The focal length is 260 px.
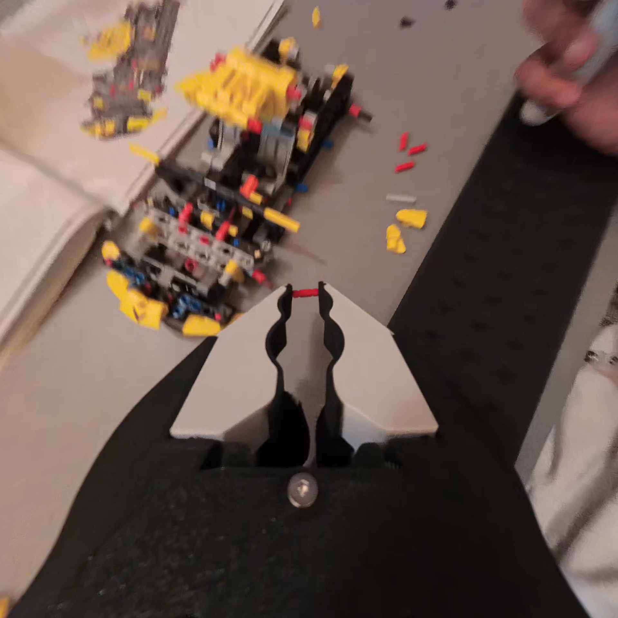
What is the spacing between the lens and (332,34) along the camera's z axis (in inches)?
9.65

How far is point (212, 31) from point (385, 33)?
0.530 feet

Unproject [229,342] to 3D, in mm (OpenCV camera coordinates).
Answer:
(-28, 12, 91)

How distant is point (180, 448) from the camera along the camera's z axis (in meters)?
0.060

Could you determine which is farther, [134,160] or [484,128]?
[484,128]

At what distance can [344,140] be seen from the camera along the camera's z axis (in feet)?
0.729

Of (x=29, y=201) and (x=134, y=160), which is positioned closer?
(x=29, y=201)

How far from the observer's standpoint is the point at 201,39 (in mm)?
233

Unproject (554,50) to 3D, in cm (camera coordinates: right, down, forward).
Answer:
(14.8, -15.7, 15.7)

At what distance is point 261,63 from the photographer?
6.06 inches

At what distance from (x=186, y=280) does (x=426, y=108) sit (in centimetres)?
25.5

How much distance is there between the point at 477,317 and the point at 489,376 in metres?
0.038

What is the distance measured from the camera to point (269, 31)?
0.795 ft

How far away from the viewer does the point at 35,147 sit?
0.656 ft

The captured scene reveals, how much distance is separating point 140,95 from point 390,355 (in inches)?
11.35

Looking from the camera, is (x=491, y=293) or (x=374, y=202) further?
(x=374, y=202)

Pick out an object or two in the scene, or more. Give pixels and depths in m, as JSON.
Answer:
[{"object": "open instruction booklet", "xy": [67, 134], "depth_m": 0.204}, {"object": "black perforated mat", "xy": [501, 267], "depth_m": 0.179}, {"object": "small red pin", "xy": [305, 293], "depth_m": 0.153}, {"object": "grey axle", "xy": [400, 198], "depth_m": 0.209}]

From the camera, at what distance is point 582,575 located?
15.1 cm
